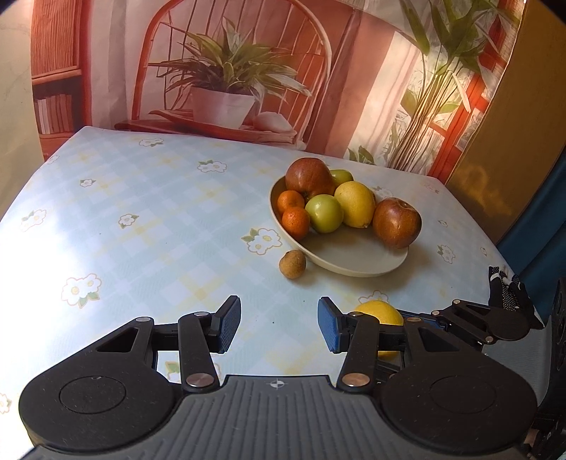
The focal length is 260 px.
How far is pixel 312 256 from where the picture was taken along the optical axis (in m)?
0.265

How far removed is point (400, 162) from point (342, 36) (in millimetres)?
392

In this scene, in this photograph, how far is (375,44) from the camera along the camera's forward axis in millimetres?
431

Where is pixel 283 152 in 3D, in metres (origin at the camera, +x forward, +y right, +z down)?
(0.478, 0.011, -0.162)

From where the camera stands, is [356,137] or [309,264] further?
[356,137]

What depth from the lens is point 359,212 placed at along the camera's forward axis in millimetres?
319

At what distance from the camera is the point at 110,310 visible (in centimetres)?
19.7

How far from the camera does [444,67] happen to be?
458 mm

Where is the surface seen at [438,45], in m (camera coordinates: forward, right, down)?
(0.418, 0.391, -0.471)

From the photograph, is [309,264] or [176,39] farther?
[176,39]

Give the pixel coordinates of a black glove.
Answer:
[509,287]

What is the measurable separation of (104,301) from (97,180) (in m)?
0.204

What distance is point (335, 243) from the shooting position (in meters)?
0.323

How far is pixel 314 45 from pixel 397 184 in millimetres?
341

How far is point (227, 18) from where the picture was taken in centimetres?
37.2

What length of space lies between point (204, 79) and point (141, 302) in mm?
467

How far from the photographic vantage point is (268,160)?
439mm

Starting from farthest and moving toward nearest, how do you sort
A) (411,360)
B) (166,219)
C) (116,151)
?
(116,151) > (166,219) > (411,360)
